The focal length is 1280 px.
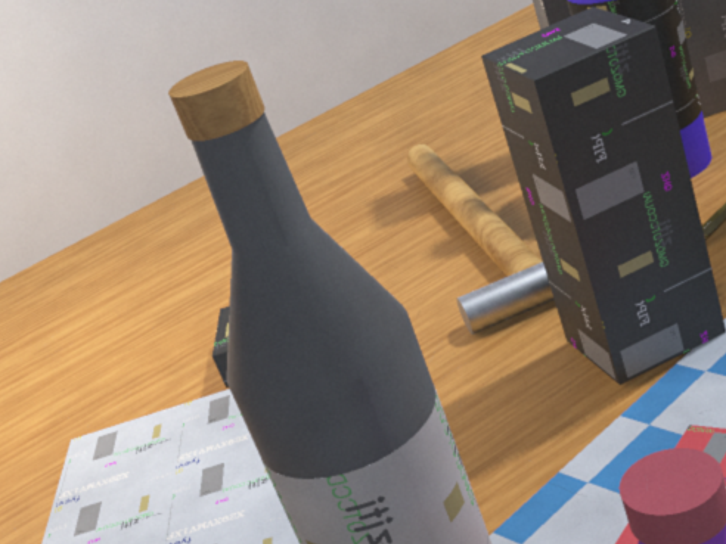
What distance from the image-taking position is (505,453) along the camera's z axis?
72.2 cm

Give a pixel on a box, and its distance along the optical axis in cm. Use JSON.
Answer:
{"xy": [608, 189], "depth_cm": 69.3}

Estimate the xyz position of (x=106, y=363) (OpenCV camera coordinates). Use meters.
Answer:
(-0.199, 0.071, 0.997)

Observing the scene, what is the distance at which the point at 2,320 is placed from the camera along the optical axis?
3.751 feet

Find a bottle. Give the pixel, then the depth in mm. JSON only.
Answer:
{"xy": [341, 412], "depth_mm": 473}

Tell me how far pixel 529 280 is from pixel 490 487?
0.185m

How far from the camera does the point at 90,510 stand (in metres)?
0.812

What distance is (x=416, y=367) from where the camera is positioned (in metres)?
0.493

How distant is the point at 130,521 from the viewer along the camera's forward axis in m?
0.787

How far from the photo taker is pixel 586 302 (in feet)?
2.401

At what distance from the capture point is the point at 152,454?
0.848 m

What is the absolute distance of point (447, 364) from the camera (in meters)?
0.827

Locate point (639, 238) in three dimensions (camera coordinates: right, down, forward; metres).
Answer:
(0.155, -0.019, 0.710)
